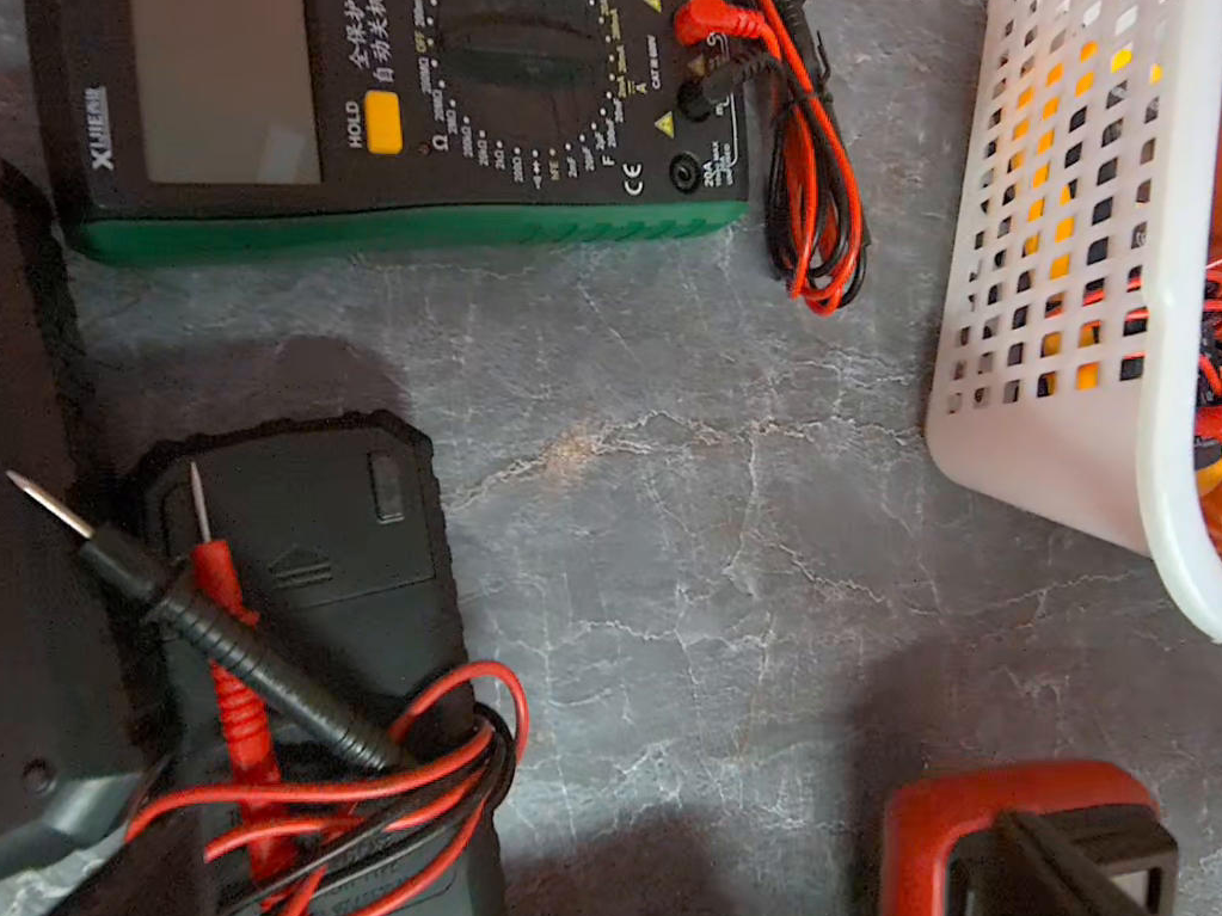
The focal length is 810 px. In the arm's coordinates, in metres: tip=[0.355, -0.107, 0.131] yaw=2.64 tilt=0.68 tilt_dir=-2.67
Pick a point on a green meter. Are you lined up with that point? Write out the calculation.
Green meter: pixel (378, 51)
Going straight down, the gripper lands at: (429, 691)
Error right in the image ≈ -0.010 m
Error up in the image ≈ 0.131 m
Image right, in the arm's axes = (cos(yaw), sin(yaw)) = (cos(2.64), sin(2.64)) = (-0.877, 0.481)
Image up, in the arm's axes = (-sin(yaw), cos(yaw)) = (-0.481, -0.877)
Move = error right × image right + error up × image up = -0.010 × (-0.877, 0.481) + 0.131 × (-0.481, -0.877) = (-0.054, -0.120) m
Target = tip + move = (0.355, -0.107) + (-0.054, -0.120) = (0.301, -0.227) m
Distance to move = √((-0.054)² + (-0.120)²) = 0.132 m
Lined up (within 0.02 m)? 0.132 ≥ 0.02, so no
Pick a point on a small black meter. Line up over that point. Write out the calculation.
Small black meter: pixel (318, 535)
Going straight down, the gripper lands at: (429, 691)
Error right in the image ≈ -0.022 m
Error up in the image ≈ 0.030 m
Image right, in the arm's axes = (cos(yaw), sin(yaw)) = (cos(2.64), sin(2.64)) = (-0.877, 0.481)
Image up, in the arm's axes = (-sin(yaw), cos(yaw)) = (-0.481, -0.877)
Move = error right × image right + error up × image up = -0.022 × (-0.877, 0.481) + 0.030 × (-0.481, -0.877) = (0.005, -0.037) m
Target = tip + move = (0.355, -0.107) + (0.005, -0.037) = (0.360, -0.144) m
Distance to move = √(0.005² + (-0.037)²) = 0.037 m
Already lined up (within 0.02 m)? 0.037 ≥ 0.02, so no
